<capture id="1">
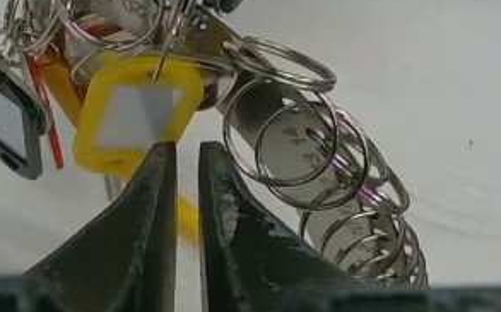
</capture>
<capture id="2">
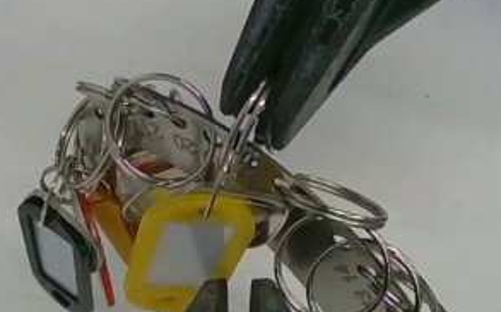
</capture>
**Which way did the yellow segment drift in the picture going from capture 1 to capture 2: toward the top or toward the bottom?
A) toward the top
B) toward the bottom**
B

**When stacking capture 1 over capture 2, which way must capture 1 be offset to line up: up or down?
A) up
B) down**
B

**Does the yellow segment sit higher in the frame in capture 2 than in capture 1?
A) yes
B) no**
B

